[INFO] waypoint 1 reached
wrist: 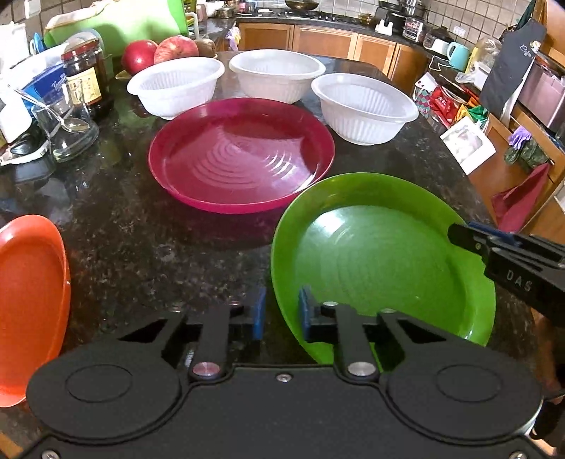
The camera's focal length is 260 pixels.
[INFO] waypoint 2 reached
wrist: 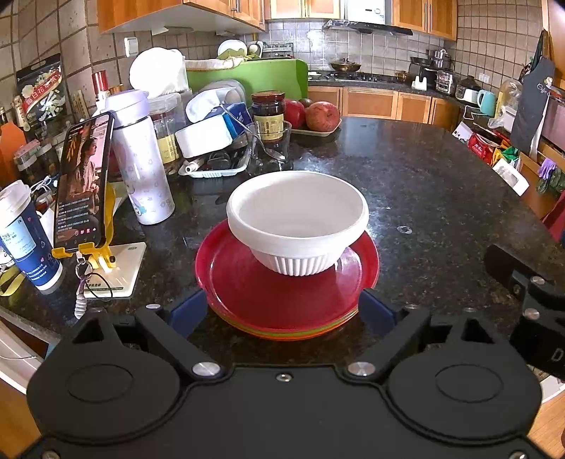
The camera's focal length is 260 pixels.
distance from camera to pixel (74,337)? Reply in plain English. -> 2.4 in from the camera.
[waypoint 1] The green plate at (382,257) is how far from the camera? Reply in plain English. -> 7.5 in from the camera.
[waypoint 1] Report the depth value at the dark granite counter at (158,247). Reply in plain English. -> The camera is 7.5 in from the dark granite counter at (158,247).
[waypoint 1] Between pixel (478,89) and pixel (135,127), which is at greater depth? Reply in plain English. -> The farther one is pixel (478,89).
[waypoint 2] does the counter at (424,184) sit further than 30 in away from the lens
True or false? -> False.
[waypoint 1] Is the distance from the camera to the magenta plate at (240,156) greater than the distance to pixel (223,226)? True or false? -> True.
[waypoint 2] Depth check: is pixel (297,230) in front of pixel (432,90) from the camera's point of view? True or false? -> True.
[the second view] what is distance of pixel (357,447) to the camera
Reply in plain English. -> About 1.4 in.
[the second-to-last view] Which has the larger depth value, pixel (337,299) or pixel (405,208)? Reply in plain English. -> The more distant is pixel (405,208).
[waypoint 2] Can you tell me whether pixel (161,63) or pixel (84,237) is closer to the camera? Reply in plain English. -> Pixel (84,237) is the nearer one.
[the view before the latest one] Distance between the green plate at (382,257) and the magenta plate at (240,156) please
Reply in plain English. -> I'd say 6.7 in.
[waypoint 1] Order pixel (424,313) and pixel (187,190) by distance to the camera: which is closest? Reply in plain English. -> Pixel (424,313) is closer.
